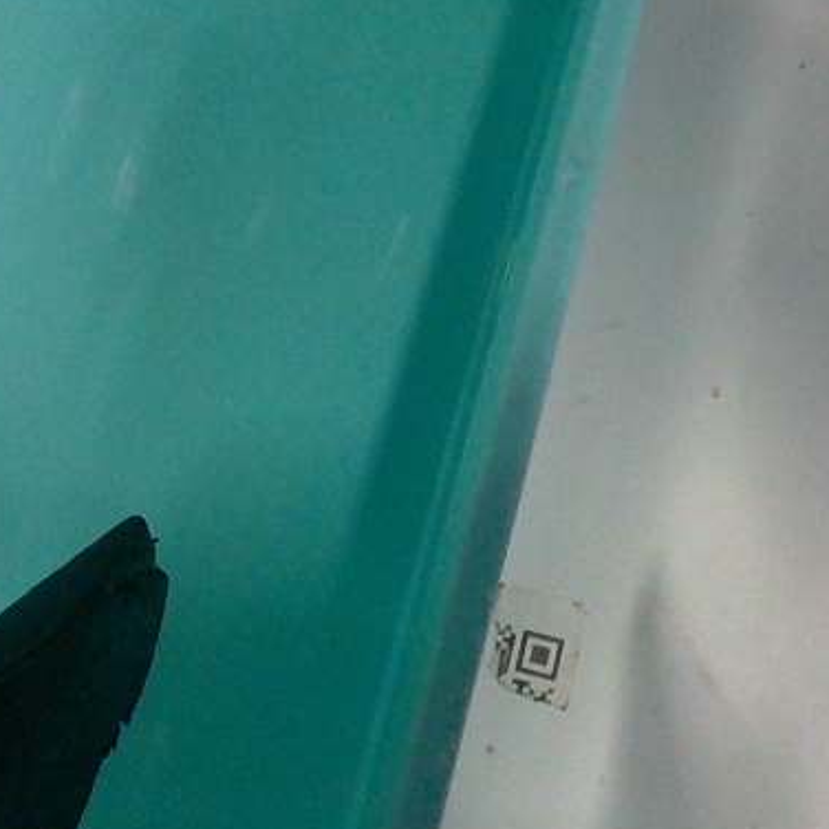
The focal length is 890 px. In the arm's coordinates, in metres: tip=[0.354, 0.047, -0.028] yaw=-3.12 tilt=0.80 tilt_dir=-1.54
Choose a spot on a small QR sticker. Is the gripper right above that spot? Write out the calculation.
Small QR sticker: pixel (534, 649)
Going straight down, the gripper lands at: (497, 570)
Gap right in the picture ≈ 0.007 m
Gap up in the picture ≈ -0.014 m
Picture right, in the arm's axes = (cos(yaw), sin(yaw)) = (cos(-3.12), sin(-3.12)) = (-1.000, -0.022)
Picture up, in the arm's axes = (-sin(yaw), cos(yaw)) = (0.022, -1.000)
Move = gap right · picture right + gap up · picture up = 0.007 · (-1.000, -0.022) + (-0.014) · (0.022, -1.000) = (-0.007, 0.014) m
Target = tip + move = (0.354, 0.047) + (-0.007, 0.014) = (0.347, 0.061) m
Distance to move = √((-0.007)² + 0.014²) = 0.016 m
Lined up (within 0.02 m)? 0.016 < 0.02, so yes
